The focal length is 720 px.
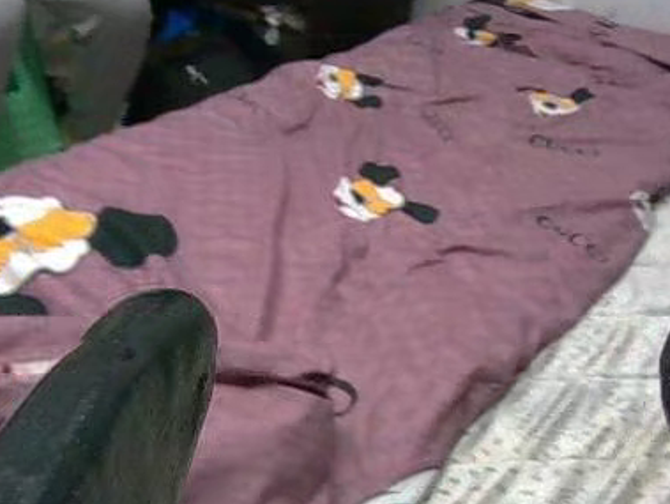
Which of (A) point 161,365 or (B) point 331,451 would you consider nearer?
(A) point 161,365

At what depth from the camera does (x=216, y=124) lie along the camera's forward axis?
101.2 centimetres

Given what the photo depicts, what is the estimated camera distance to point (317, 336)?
63.9 centimetres

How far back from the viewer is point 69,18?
1.259m

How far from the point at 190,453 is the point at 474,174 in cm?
87.2

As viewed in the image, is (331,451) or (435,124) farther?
(435,124)

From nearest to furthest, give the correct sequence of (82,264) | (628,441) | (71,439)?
(71,439)
(628,441)
(82,264)

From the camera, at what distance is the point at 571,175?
3.102 ft

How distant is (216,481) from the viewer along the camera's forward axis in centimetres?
45.1

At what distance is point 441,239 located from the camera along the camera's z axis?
31.24 inches

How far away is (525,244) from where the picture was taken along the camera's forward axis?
31.30 inches

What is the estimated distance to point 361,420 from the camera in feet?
1.812

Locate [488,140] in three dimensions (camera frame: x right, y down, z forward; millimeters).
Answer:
(222, -161, 1028)

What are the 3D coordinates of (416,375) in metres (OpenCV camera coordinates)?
(0.068, 0.104, 0.591)

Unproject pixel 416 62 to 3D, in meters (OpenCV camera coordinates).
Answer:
(0.142, -0.329, 1.256)

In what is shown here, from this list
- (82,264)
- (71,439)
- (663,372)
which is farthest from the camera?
(82,264)

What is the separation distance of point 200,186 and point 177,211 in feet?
0.200

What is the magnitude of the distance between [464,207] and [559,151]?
24.7 cm

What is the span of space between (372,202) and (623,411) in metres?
0.379

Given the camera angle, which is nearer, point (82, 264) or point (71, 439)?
point (71, 439)

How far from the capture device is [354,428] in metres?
0.545

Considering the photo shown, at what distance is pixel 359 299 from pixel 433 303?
0.072 m

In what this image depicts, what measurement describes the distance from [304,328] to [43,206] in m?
0.338
